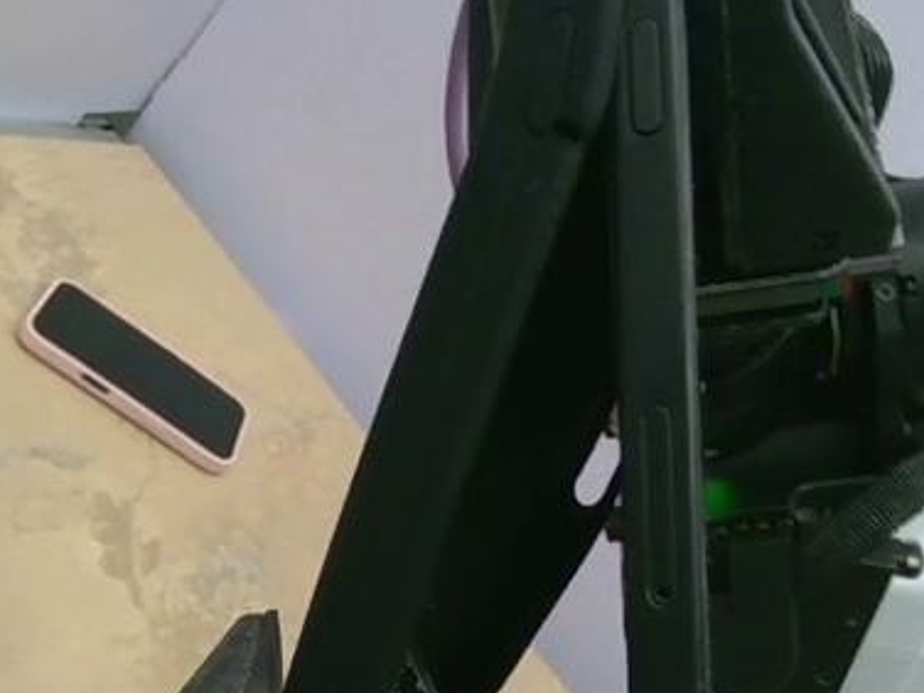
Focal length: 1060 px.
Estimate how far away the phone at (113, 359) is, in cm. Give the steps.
Real size: about 14.9 cm
Edges: (36, 306), (238, 446)
Size in pixels = sqrt((238 - 36)^2 + (446 - 306)^2) = 246 px
Depth = focal length * real size / size in pixels = 1060 * 14.9 / 246 = 64.2 cm
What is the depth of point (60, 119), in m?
0.834
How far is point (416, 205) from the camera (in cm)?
79.1
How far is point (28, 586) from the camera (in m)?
0.516
